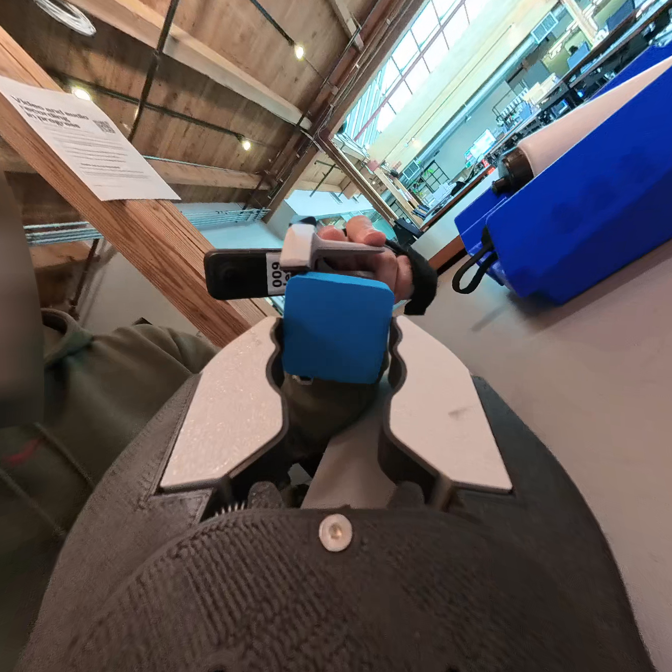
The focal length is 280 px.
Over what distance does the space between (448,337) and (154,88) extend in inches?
150.29

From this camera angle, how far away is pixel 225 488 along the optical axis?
0.06m

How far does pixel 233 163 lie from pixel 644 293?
5.38 meters

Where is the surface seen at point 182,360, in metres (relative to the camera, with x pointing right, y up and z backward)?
(-0.228, -0.036, -0.418)

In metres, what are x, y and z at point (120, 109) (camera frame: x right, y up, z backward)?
(-1.993, 2.096, -2.612)

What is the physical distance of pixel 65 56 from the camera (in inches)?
81.00

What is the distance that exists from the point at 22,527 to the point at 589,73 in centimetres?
412.0

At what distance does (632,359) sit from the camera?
0.16 m

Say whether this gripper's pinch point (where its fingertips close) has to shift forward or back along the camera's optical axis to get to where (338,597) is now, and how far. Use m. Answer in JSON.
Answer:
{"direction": "back", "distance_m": 0.102}

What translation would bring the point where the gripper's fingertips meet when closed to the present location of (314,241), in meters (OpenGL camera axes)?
(-0.012, 0.043, -0.007)

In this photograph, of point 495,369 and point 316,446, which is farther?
point 316,446

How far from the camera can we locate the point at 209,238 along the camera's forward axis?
411.8 centimetres

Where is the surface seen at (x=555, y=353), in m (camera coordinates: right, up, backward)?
(0.160, -0.013, -0.206)

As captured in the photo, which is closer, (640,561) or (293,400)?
(640,561)

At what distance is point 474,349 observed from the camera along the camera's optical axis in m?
0.29

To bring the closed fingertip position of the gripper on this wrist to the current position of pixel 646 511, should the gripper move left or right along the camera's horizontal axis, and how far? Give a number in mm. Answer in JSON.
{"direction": "right", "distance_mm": 118}

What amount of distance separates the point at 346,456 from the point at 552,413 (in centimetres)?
20.9

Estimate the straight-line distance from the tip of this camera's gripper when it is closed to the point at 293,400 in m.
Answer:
0.27

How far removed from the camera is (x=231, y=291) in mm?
258

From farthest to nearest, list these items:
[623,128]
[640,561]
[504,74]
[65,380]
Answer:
1. [504,74]
2. [65,380]
3. [623,128]
4. [640,561]

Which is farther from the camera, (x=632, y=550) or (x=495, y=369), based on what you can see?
(x=495, y=369)

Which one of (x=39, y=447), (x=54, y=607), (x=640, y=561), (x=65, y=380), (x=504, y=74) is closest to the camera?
(x=54, y=607)

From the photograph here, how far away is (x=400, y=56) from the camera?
15.311ft

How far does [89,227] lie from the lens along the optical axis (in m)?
2.92

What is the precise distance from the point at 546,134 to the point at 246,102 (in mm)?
4614

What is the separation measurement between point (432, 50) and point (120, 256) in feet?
19.36

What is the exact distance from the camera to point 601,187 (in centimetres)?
20.2
